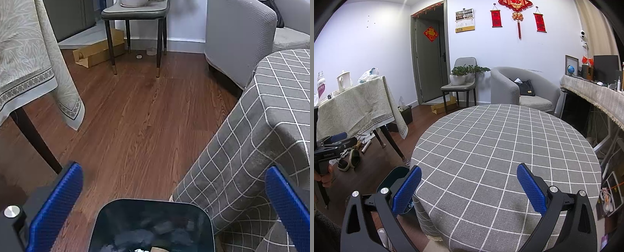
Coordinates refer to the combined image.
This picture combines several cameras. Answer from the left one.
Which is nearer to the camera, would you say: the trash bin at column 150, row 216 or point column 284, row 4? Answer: The trash bin at column 150, row 216 is closer to the camera.
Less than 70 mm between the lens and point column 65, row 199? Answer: no
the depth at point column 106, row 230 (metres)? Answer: I'd estimate 0.459 m.
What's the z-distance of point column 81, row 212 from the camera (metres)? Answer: 0.731 m or so.
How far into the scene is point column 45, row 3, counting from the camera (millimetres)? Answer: Around 1878 mm.
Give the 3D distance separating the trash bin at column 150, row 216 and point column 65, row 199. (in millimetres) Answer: roughly 430 mm
